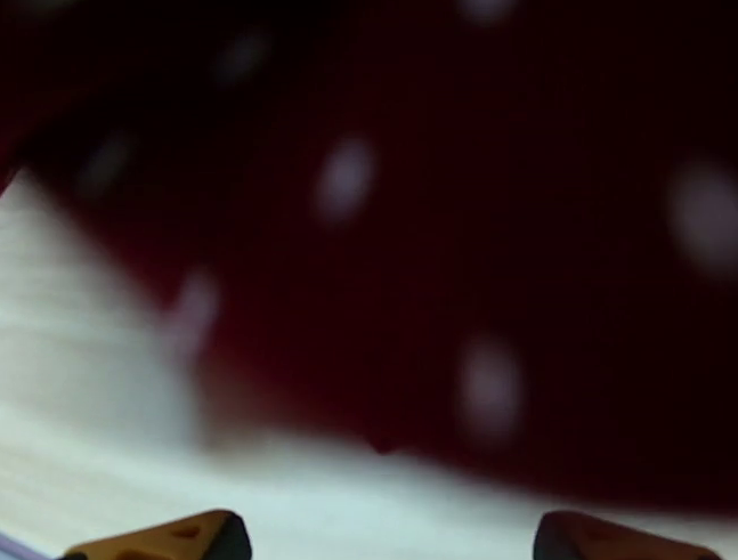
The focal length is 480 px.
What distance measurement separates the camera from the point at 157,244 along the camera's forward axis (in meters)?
0.094

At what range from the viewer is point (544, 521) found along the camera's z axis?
0.084 meters

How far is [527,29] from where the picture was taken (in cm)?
8.3

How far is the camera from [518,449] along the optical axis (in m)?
0.110

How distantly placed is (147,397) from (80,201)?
4.9 cm

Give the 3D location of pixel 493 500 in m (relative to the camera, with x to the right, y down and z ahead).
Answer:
(0.033, 0.058, 0.115)

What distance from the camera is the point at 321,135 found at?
0.293ft

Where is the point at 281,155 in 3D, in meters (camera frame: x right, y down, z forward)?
(-0.017, -0.024, 0.090)

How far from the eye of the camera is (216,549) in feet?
0.237

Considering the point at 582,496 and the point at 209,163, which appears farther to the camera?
the point at 582,496

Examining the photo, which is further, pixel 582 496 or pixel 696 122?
pixel 582 496

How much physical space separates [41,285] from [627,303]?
0.463 feet

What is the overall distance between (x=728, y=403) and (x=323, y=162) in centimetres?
13.3

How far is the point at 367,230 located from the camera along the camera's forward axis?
0.095 m

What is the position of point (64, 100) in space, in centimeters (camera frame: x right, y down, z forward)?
(-6.9, -4.1, 8.4)

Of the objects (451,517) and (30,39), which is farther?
(451,517)

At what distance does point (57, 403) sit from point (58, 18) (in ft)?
0.322

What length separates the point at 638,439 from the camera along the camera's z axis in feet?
0.365

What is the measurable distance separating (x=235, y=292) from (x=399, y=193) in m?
0.039

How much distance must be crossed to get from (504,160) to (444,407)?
5.6cm

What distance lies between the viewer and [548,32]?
83mm
